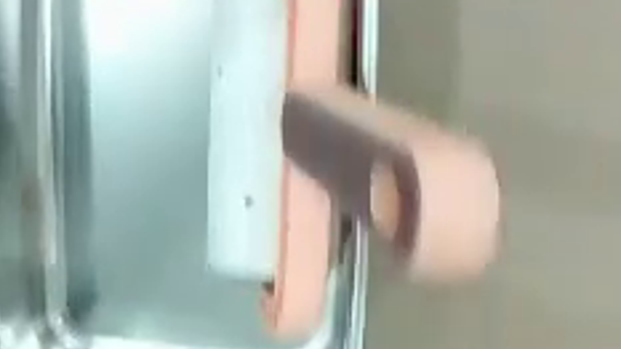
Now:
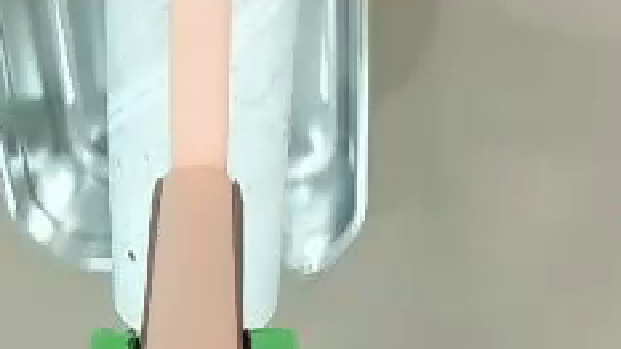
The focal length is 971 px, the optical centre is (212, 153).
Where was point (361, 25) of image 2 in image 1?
hidden
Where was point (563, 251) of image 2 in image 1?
out of view
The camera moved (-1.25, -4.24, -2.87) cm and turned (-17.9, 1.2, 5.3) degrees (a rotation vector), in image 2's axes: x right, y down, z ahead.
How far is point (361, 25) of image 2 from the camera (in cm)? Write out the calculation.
Match in image 1: hidden, so can't triangulate
Depth by eye ≈ 29.4 cm
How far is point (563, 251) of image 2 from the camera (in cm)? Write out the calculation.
Match in image 1: out of view, so can't triangulate
Depth by eye ≈ 38.3 cm
